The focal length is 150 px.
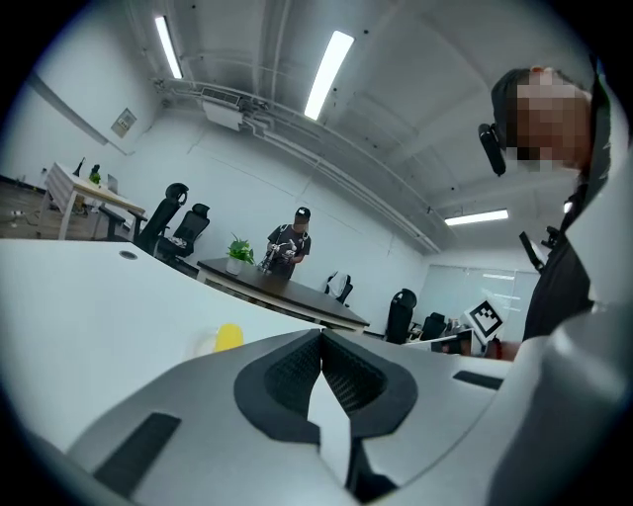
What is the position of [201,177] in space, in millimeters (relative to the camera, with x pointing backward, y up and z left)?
(-2327, 1540, 2324)

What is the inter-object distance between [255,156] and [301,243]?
92.99 inches

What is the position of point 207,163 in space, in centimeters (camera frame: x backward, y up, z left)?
(-235.1, 186.3, 226.2)

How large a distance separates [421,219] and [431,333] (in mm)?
2851

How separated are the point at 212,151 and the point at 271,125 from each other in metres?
1.383

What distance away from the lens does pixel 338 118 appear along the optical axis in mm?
2248

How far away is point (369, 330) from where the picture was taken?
326.4cm

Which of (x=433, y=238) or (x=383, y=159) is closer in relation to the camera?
(x=383, y=159)

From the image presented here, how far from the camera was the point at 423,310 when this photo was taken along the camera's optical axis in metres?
3.112

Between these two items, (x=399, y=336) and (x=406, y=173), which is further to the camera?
(x=406, y=173)

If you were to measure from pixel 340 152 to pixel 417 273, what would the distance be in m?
3.678

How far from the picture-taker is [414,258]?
12.194 ft

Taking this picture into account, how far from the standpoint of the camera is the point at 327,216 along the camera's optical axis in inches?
120.69

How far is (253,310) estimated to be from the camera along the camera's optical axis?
1.653 feet

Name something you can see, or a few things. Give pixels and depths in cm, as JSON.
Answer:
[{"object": "corn cob", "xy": [228, 337], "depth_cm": 22.6}]

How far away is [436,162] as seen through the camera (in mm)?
2196

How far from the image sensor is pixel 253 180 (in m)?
2.642
